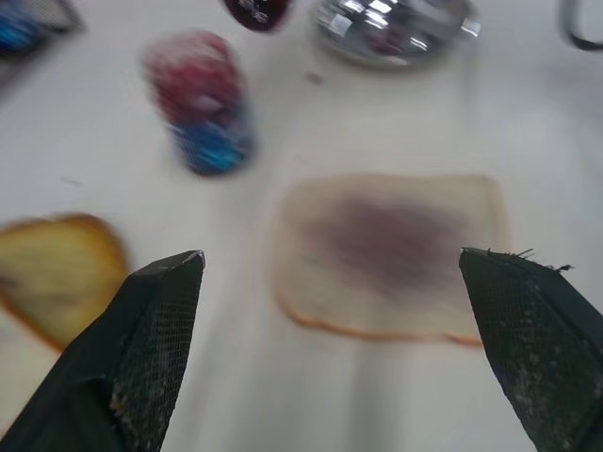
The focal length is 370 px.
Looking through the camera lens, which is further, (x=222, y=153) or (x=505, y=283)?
(x=222, y=153)

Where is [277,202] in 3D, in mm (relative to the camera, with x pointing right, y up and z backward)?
(-15, 18, -236)

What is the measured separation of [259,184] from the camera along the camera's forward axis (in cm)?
26.1

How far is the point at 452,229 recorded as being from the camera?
21.5 cm

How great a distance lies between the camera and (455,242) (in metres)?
0.210

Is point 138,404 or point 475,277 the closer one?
point 138,404

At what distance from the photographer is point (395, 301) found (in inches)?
7.66

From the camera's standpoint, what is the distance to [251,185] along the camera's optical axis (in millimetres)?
261

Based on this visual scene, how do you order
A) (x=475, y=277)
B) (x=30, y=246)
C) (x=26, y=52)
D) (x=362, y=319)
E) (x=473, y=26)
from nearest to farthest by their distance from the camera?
(x=475, y=277), (x=362, y=319), (x=30, y=246), (x=473, y=26), (x=26, y=52)

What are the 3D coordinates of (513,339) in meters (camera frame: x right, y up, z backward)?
(0.045, -0.023, -0.077)

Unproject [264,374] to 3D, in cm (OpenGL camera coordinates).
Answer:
(-1.8, -7.3, -19.1)

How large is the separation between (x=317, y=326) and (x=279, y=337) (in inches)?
0.84

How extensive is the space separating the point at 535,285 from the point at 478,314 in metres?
0.025

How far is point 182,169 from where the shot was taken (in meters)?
0.276

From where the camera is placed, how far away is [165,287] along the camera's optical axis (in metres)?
0.076

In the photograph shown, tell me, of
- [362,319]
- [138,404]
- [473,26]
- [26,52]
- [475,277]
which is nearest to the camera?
[138,404]

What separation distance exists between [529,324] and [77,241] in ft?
0.784

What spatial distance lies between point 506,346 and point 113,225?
24.6 centimetres

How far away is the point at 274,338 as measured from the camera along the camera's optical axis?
7.89 inches

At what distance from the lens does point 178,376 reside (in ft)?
0.271

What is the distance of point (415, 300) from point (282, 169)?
130 mm

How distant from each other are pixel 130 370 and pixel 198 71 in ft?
0.629

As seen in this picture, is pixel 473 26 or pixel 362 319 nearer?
pixel 362 319
